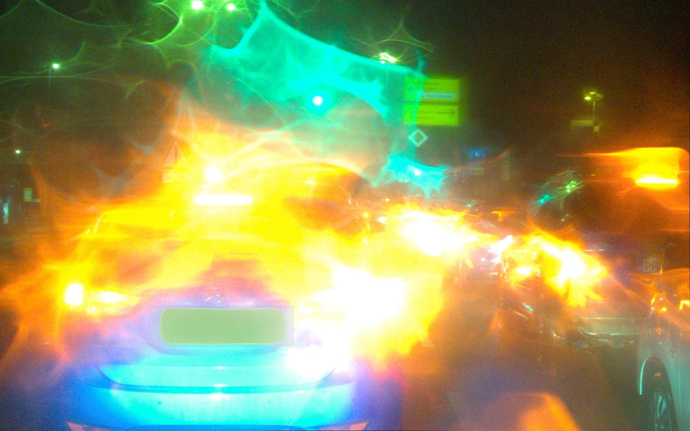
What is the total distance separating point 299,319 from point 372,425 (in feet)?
1.92

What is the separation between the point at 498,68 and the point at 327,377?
147 ft

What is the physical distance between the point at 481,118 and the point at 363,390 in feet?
147

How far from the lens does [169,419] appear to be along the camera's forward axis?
5571 mm

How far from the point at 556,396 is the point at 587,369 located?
14.8 inches

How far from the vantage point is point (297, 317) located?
5.63 metres

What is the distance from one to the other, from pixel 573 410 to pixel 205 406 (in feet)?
14.4

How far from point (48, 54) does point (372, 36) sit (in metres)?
35.2

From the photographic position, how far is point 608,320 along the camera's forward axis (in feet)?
31.9

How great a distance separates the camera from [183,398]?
5570mm

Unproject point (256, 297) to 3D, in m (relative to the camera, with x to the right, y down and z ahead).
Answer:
(-0.40, 0.40, 5.64)

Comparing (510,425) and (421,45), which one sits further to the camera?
(421,45)

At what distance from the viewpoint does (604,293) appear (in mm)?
9784

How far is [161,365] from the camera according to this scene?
5.60m

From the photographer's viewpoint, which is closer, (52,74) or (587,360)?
(587,360)

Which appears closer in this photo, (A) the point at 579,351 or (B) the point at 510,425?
(B) the point at 510,425

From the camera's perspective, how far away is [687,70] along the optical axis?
37580 mm

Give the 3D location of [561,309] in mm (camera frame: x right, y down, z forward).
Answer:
(1747, 783, 9833)

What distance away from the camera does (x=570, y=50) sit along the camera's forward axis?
49040 millimetres

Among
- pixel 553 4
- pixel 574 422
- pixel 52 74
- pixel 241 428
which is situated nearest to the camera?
pixel 241 428

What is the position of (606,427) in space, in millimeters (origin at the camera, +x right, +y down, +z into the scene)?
(1736, 1419, 8106)

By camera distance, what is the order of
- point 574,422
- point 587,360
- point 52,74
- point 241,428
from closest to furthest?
point 241,428 < point 574,422 < point 587,360 < point 52,74

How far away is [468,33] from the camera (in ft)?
163
